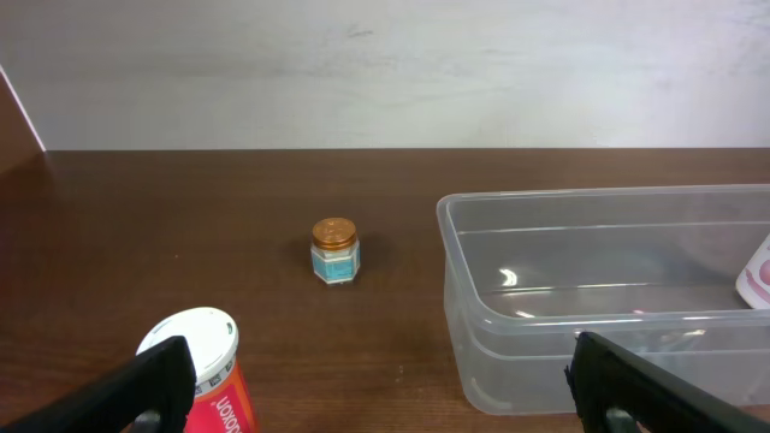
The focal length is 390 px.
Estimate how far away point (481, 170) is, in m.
0.55
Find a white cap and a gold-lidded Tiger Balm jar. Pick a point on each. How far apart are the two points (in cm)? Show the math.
White cap: at (205, 324), depth ≈ 16.3 cm
Gold-lidded Tiger Balm jar: at (335, 251), depth ≈ 34.0 cm
Gap across the image ≈ 3.5 cm
Depth gap = 34.0 - 16.3 = 17.7 cm
Distance = √(gap across the image² + depth gap²) = √(3.5² + 17.7²) = 18.0 cm
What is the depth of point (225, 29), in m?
0.53
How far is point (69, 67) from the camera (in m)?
0.56
